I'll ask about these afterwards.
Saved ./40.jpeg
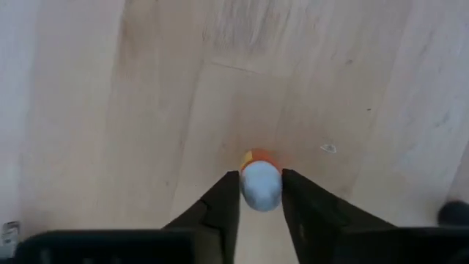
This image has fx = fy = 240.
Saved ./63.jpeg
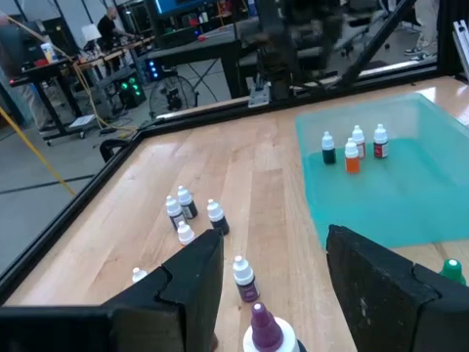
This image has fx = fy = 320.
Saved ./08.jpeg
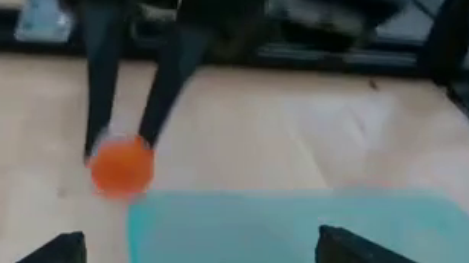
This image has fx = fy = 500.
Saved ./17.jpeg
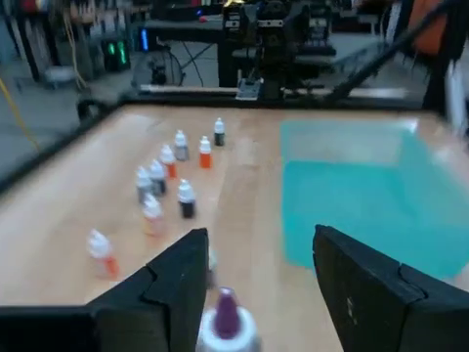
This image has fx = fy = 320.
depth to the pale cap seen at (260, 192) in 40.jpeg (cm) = 9.1
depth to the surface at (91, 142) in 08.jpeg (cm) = 17.4
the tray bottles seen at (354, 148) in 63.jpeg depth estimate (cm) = 41.8
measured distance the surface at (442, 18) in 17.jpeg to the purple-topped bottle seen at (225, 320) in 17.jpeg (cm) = 77.4
